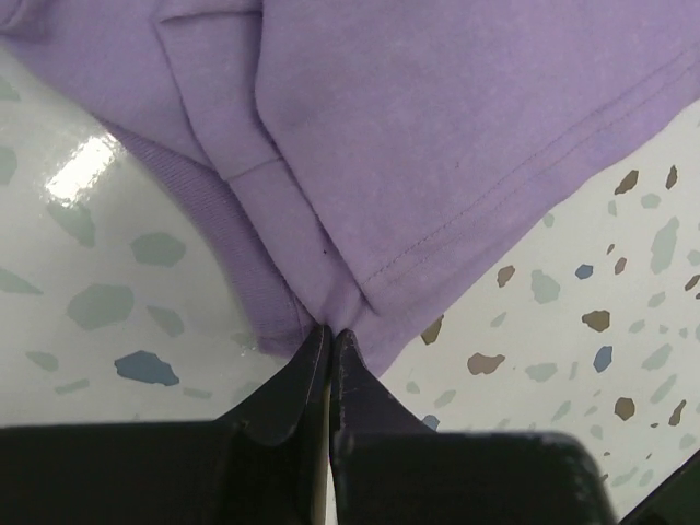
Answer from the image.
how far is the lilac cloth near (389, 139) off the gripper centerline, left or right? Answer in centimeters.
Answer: 1.9 centimetres to the right.
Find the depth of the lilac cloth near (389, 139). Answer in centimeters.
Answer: Roughly 14.0 centimetres.
